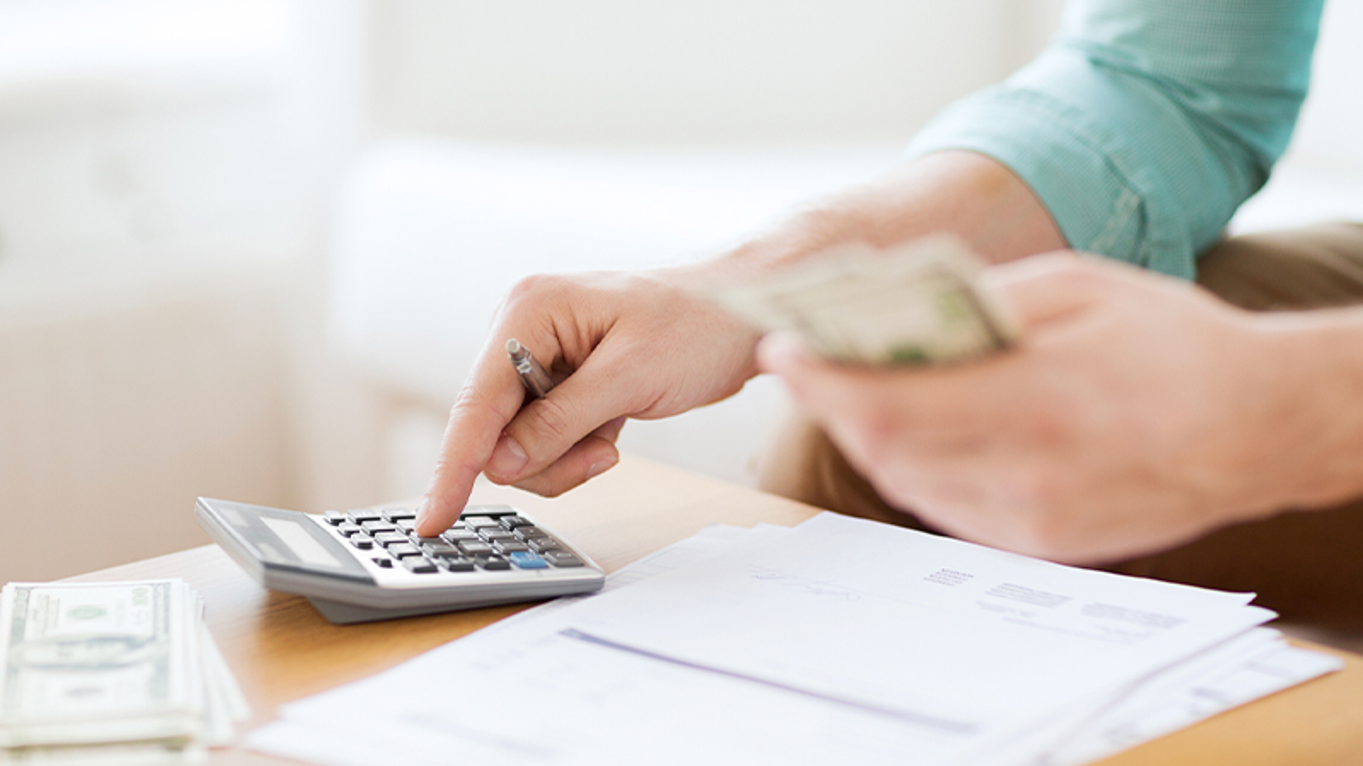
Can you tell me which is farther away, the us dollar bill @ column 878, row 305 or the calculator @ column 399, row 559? The calculator
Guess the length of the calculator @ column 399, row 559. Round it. 15 cm
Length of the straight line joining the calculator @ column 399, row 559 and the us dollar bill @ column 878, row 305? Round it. 27 cm
